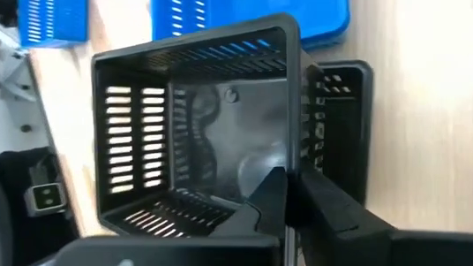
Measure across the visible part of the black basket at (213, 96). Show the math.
Actual size ≈ 16.1 cm
Edges: (96, 156), (357, 99)
Size in pixels = sqrt((357 - 96)^2 + (156 - 99)^2) = 267 px
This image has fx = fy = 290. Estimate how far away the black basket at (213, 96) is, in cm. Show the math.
Distance = focal length * actual size / size in pixels = 290 * 16.1 / 267 = 17.5 cm
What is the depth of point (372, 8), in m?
0.21
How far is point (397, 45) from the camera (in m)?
0.20
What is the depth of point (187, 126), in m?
0.20
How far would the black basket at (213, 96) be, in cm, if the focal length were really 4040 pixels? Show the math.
Distance = focal length * actual size / size in pixels = 4040 * 16.1 / 267 = 243.6 cm
